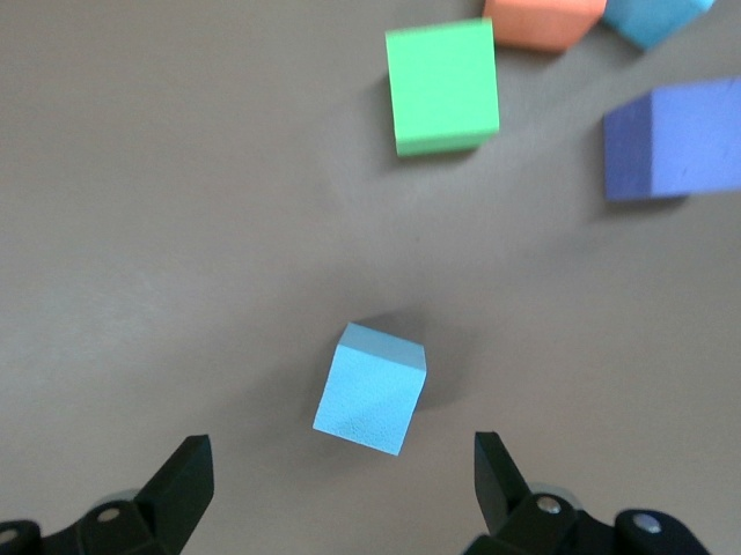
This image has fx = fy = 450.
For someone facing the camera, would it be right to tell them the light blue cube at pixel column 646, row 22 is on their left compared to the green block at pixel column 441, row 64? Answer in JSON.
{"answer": "yes"}
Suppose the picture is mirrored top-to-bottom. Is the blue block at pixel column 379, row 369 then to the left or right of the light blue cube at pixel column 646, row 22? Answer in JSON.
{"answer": "left"}
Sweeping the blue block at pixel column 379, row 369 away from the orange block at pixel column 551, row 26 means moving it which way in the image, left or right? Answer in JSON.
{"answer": "left"}
